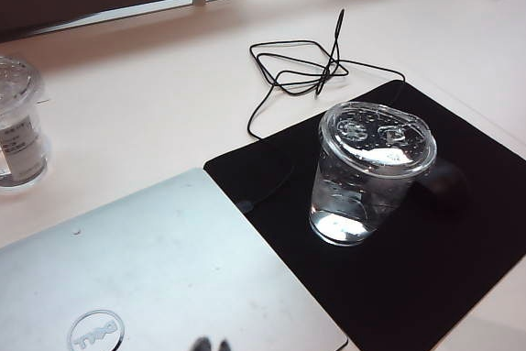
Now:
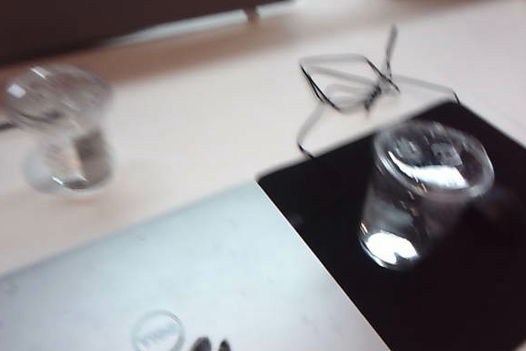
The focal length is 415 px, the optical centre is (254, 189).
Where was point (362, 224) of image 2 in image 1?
[312, 205]
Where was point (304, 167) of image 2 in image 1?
[253, 151]
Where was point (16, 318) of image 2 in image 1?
out of view
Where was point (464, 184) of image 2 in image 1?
[408, 162]
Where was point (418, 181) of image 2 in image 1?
[364, 162]
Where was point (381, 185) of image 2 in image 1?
[328, 167]
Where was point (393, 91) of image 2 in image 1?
[342, 73]
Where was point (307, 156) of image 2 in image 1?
[257, 140]
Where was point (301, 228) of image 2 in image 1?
[251, 213]
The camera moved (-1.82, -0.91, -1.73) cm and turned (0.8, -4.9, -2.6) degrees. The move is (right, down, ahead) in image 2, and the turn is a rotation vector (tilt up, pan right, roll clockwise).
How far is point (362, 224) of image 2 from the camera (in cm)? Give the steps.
Match in image 1: (312, 205)
Lens distortion: small
Without the rotation = (312, 205) rotated by (-0.8, 4.9, 2.6) degrees = (348, 215)
Parallax in x = 348 − 362 = -14 px
Pixels from centre = 348 − 254 = 94 px
Depth = (focal length × move right − pixels from centre × move ahead) / parallax = (415 × (-1.82) − 94 × (-1.73)) / (-14) = (-755.3 − (-162.62)) / (-14) = -592.68 / (-14) = 42.3 cm
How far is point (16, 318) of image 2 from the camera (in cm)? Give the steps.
Match in image 1: out of view, so can't triangulate
Estimated depth ≈ 33.9 cm
